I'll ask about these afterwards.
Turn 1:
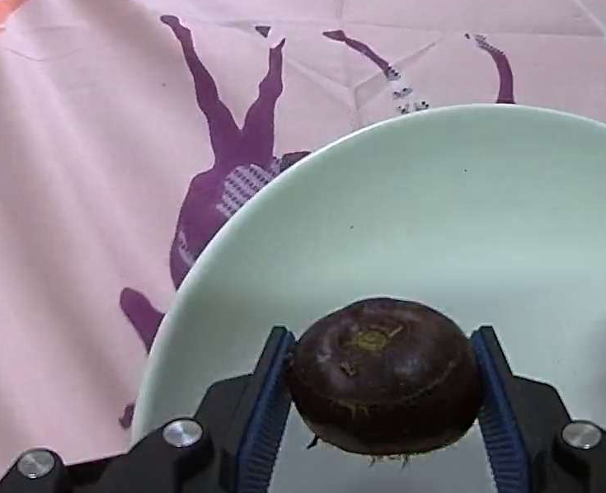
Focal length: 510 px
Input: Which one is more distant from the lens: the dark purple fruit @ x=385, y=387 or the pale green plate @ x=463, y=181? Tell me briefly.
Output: The pale green plate sits farther back.
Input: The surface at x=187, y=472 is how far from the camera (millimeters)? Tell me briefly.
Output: 76 millimetres, roughly.
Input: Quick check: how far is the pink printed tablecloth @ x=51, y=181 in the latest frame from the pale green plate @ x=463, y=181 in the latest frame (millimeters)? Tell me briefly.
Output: 169 millimetres or so.
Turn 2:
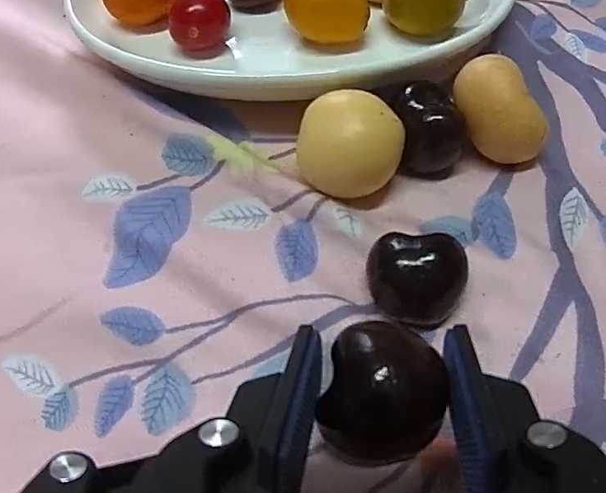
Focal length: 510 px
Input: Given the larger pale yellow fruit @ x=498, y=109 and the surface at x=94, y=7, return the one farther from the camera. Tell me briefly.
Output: The farther one is the surface at x=94, y=7.
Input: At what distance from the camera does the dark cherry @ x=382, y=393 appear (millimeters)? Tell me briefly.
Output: 106 millimetres from the camera.
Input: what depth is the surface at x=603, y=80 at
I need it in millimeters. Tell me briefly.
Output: 227 millimetres.
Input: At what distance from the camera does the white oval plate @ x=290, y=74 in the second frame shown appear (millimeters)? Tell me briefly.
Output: Maybe 181 millimetres.
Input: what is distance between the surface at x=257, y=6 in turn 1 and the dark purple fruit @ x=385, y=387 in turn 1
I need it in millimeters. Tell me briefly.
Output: It comes to 218 millimetres.
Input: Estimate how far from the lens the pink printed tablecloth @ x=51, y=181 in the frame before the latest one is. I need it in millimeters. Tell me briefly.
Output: Depth: 198 millimetres.
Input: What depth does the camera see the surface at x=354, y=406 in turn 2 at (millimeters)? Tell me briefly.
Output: Close to 108 millimetres.
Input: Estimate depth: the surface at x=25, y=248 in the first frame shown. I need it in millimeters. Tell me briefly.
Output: 189 millimetres from the camera.
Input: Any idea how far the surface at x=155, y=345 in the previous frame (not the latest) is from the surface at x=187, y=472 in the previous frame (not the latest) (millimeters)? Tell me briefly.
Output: ~68 millimetres
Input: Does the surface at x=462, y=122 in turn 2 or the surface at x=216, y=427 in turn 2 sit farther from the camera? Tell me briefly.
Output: The surface at x=462, y=122 in turn 2 is the more distant one.
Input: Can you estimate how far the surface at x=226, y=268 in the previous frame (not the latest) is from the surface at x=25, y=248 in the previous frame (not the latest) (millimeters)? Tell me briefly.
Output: 100 millimetres
